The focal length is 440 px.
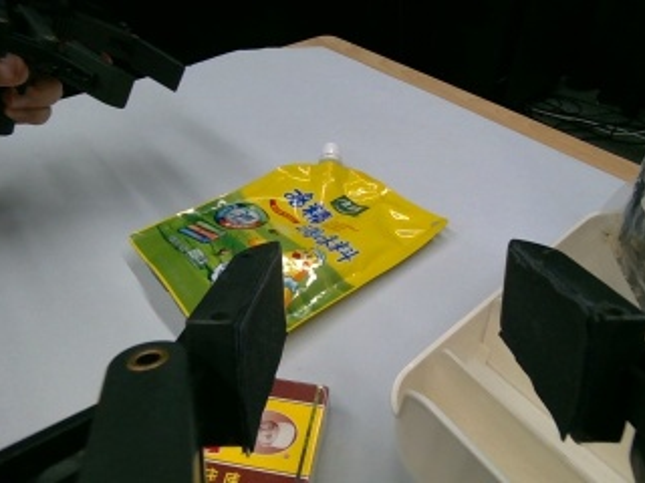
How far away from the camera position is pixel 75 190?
0.410 meters

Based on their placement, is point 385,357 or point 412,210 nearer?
point 385,357

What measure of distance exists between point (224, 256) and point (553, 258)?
0.822 ft

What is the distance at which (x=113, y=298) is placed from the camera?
0.317 m

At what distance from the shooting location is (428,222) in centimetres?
34.6

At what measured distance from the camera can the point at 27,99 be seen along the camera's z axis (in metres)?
0.327

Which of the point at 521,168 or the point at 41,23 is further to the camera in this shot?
the point at 521,168

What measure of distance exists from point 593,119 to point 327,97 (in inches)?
66.73

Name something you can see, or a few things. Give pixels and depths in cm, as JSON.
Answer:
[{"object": "pouch", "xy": [293, 236], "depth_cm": 33.2}, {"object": "cream tray", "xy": [454, 393], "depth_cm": 20.6}, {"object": "red box", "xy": [267, 443], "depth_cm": 21.4}]

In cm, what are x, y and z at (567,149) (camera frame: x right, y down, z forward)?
(26.9, -10.1, 46.0)

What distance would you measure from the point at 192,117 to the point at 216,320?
0.476 m

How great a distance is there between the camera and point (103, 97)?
0.273m

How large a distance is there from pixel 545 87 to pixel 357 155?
1.831 metres

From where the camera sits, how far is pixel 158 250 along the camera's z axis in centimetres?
32.2

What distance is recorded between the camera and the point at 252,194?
378mm

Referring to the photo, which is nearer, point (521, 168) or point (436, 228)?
point (436, 228)

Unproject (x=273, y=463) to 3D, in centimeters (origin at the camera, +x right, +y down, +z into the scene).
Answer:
(-2.3, 10.5, 20.7)

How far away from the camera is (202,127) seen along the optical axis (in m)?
0.485
